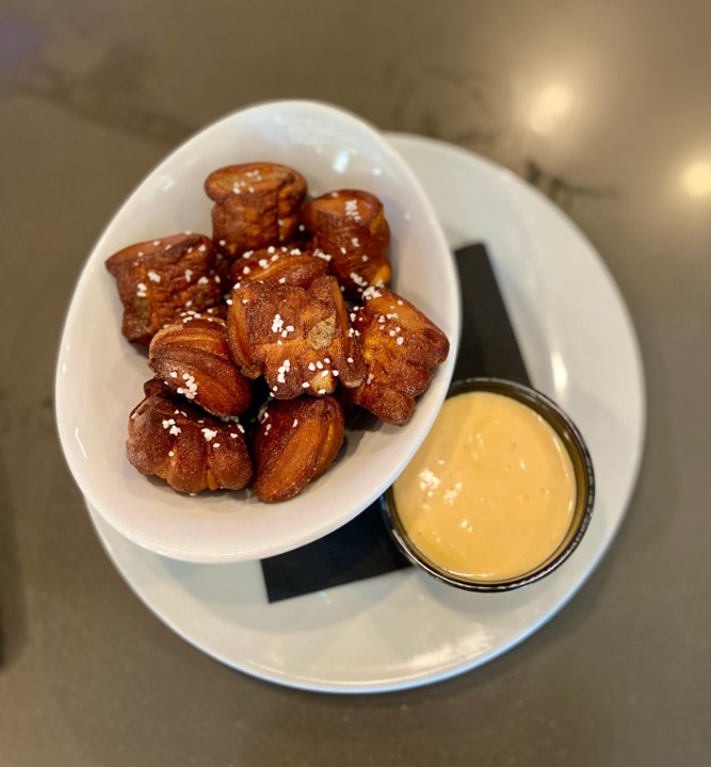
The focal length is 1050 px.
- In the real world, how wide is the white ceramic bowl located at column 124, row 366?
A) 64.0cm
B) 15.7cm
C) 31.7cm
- B
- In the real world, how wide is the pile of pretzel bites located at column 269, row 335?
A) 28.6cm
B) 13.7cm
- B
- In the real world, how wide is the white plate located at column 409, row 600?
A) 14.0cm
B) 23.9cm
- B
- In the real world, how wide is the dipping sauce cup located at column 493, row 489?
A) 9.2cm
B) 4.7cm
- A
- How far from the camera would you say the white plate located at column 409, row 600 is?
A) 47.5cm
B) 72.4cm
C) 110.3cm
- A
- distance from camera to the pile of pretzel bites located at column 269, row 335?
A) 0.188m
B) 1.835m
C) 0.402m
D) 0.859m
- C
